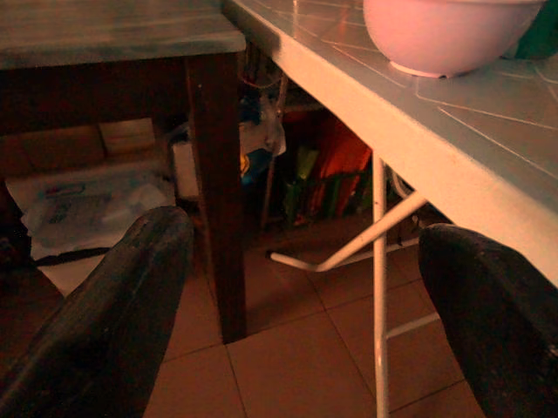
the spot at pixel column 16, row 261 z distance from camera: 96.7 cm
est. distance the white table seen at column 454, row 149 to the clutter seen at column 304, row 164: 74.2 cm
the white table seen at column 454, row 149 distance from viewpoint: 21.2 cm
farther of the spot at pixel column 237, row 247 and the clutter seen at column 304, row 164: the clutter seen at column 304, row 164
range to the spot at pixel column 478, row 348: 7.4 cm
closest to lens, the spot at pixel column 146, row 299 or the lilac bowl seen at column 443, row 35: the spot at pixel column 146, row 299
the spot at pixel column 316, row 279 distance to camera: 100.0 cm
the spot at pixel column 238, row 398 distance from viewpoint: 76.3 cm
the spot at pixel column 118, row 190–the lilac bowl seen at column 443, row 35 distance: 79.6 cm
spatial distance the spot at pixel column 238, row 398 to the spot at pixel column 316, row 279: 37.2 cm
